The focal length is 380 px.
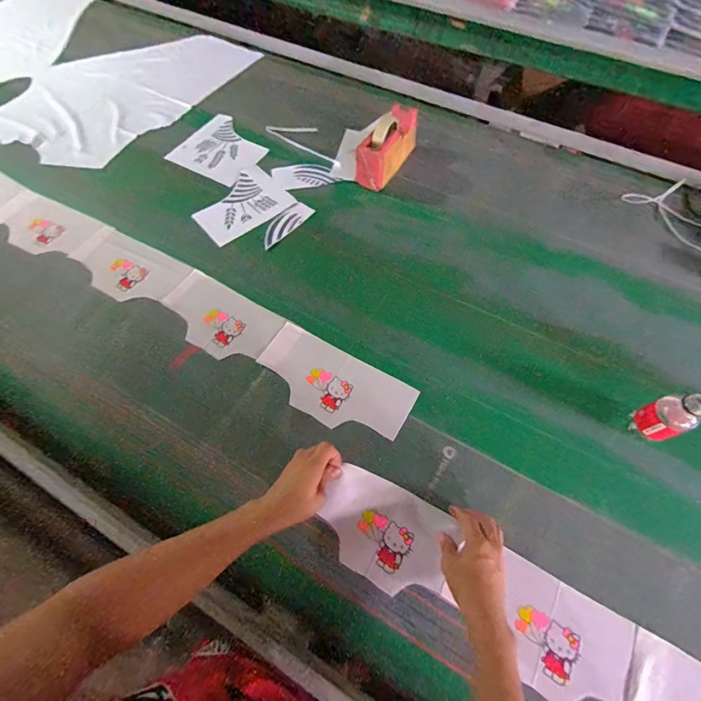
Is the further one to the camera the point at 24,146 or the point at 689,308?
the point at 24,146

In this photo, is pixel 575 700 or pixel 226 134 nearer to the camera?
pixel 575 700

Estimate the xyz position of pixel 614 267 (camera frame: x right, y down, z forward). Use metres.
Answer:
(0.542, -0.170, 0.774)

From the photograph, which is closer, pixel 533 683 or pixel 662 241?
pixel 533 683

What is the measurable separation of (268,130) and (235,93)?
8.06 inches

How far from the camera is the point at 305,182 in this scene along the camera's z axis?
3.088 ft

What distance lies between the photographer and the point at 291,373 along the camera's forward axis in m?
0.69

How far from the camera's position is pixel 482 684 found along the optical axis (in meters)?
0.42

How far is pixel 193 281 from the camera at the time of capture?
790mm

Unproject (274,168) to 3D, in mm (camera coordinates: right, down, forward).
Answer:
(-194, -467, 965)

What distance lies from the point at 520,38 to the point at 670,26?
17.27 inches

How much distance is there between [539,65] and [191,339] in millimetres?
1595

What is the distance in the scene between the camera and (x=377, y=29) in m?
1.44

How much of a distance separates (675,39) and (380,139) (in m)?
1.07

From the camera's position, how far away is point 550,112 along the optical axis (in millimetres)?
1511

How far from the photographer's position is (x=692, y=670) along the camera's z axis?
19.26 inches

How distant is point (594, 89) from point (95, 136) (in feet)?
5.55

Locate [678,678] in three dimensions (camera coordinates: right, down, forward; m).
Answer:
(0.425, 0.425, 0.487)

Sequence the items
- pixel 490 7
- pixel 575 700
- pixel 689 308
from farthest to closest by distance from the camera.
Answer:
pixel 490 7 > pixel 689 308 > pixel 575 700

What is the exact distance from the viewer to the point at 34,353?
693mm

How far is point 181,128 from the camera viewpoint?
1.09 meters

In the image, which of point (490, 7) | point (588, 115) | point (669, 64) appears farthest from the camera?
point (588, 115)

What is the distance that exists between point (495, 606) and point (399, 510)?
170 mm
